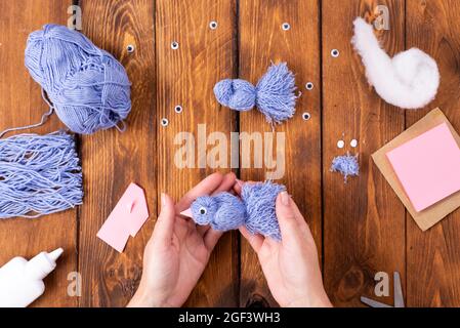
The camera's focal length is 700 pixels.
3D dist the blue yarn ball seen at (78, 79) to the surface at (279, 193): 24.5 cm
the blue yarn ball depth (from camera): 73.7 cm
estimated depth of the blue yarn bird seen at (241, 210): 72.3 cm
distance from camera to the surface at (182, 244): 77.1 cm
direct distance the blue yarn bird seen at (241, 210)–the surface at (182, 244): 9.0 cm
dist the surface at (233, 167) to the surface at (74, 112): 19.0 cm
the surface at (279, 193) z distance from camera: 73.9 cm
depth to the surface at (74, 112): 74.6 cm
